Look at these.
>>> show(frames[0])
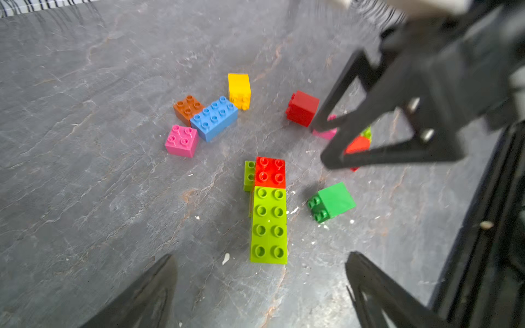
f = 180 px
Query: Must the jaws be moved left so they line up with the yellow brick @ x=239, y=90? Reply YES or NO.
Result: YES
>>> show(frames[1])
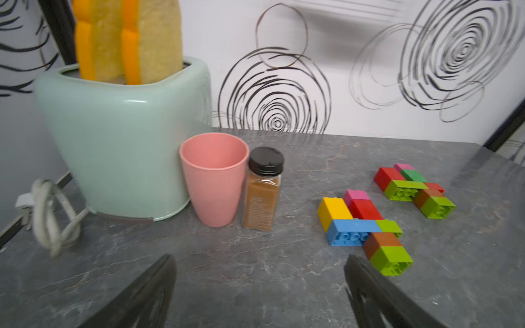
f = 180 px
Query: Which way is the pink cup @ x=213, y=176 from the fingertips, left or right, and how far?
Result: 49 millimetres to the left
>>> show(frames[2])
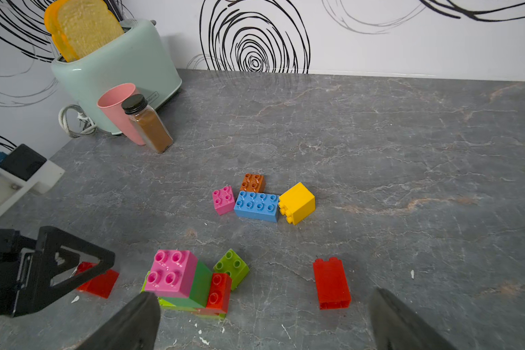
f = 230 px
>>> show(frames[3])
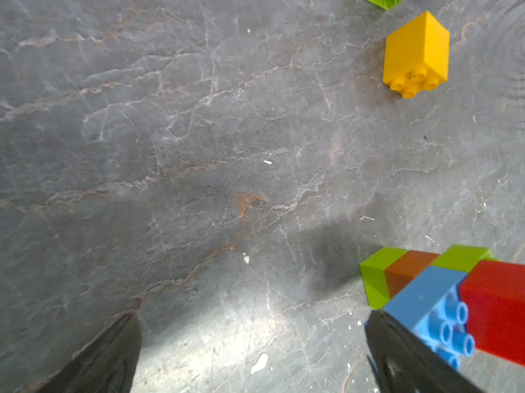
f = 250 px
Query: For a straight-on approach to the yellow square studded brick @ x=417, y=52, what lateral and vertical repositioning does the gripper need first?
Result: 119 millimetres to the right; 89 millimetres up
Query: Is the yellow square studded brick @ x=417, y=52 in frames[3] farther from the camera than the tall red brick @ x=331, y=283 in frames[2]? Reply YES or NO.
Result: NO
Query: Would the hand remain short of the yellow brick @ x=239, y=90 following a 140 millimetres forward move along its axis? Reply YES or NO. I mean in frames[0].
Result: YES
